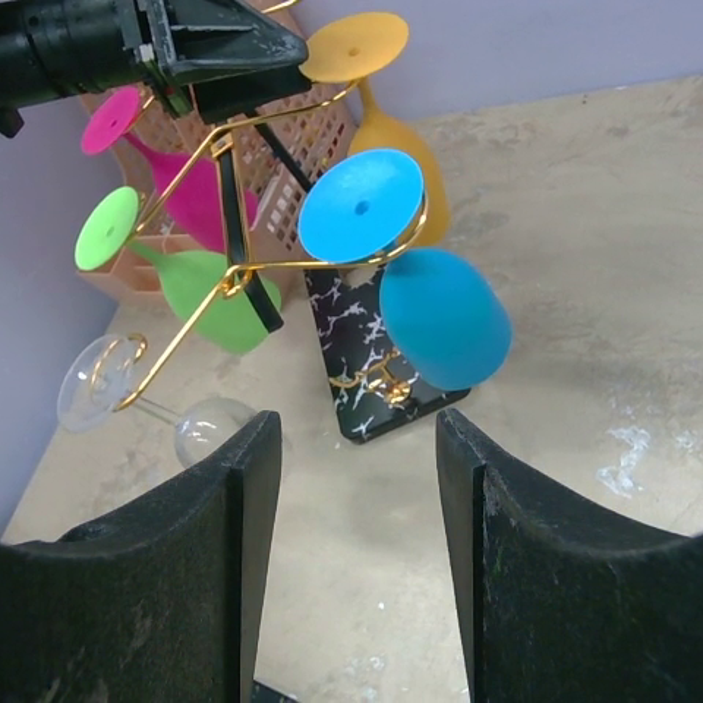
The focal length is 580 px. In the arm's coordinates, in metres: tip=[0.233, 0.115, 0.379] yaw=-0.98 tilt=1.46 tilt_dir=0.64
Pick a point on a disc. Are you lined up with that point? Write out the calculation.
Disc: at (366, 201)
Where the gripper would land if lowered vertically: (584, 611)
Offset right in the picture ≈ -0.034 m
Offset up in the picture ≈ 0.173 m
Picture right, in the arm's axes = (cos(yaw), sin(yaw)) = (cos(-0.98), sin(-0.98)) = (0.557, -0.830)
Picture up, in the arm's axes = (-sin(yaw), cos(yaw)) = (0.830, 0.557)
Move = offset right · picture right + offset up · picture up = -0.034 · (0.557, -0.830) + 0.173 · (0.830, 0.557) = (0.125, 0.125) m
New position = tip + move = (0.233, 0.115) + (0.125, 0.125) = (0.358, 0.240) m
Distance to move = √(0.125² + 0.125²) = 0.177 m
Lined up (within 0.02 m)? 0.177 ≥ 0.02, so no
